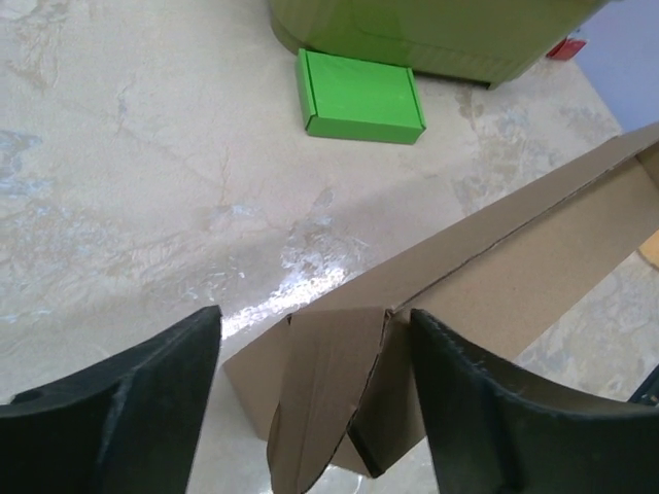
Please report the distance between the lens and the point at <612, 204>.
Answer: About 9.0 inches.
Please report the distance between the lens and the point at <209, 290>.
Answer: About 12.2 inches.
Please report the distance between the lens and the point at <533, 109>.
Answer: About 21.8 inches.
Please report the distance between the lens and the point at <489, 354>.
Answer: About 3.9 inches.
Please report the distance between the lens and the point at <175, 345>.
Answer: About 4.2 inches.
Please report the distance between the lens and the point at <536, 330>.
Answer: About 6.9 inches.
